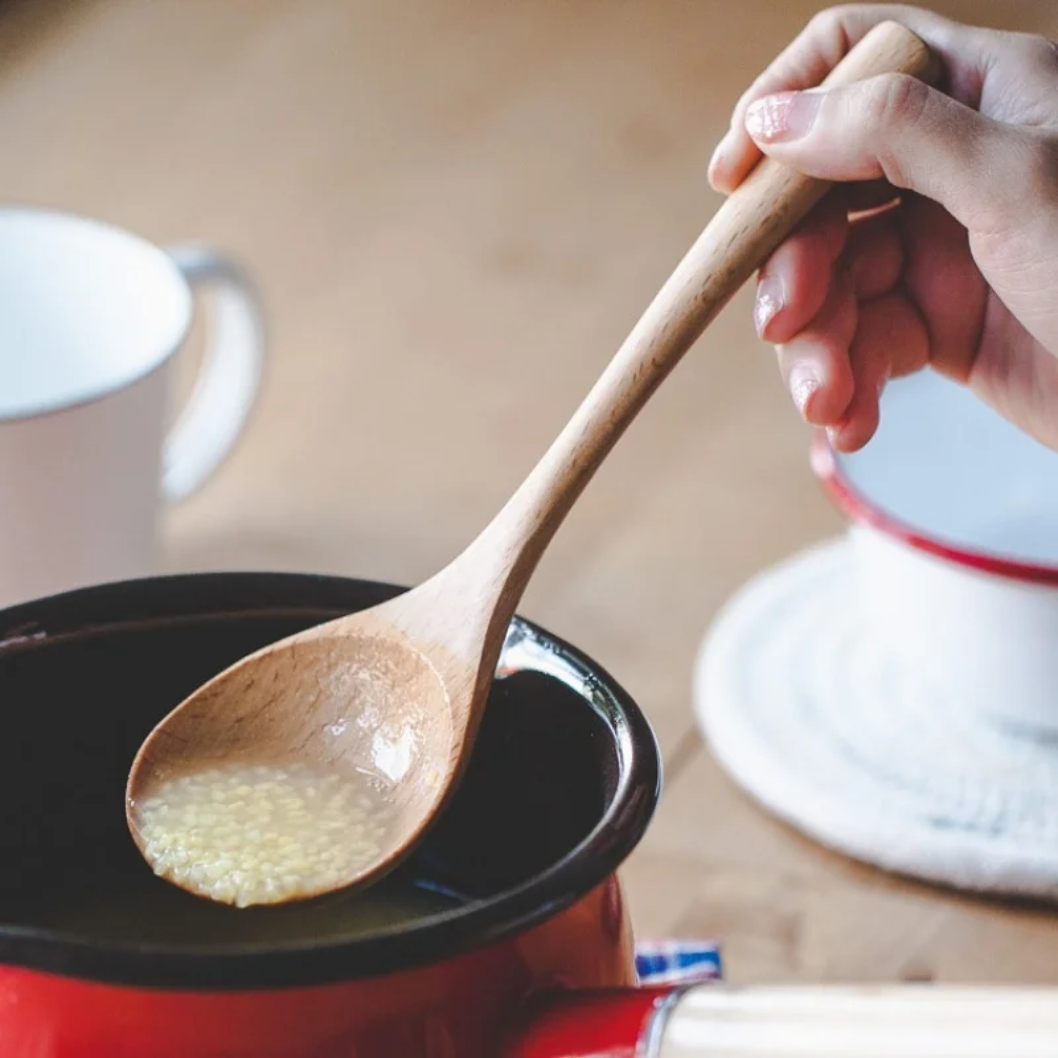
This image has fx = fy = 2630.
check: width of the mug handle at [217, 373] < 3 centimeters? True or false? True
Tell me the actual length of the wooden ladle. 20.8 centimeters
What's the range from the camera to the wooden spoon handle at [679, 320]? 49.9 centimeters
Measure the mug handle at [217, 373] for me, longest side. 6.3 centimeters
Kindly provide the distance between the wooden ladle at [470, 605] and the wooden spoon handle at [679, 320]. 6.8 centimeters
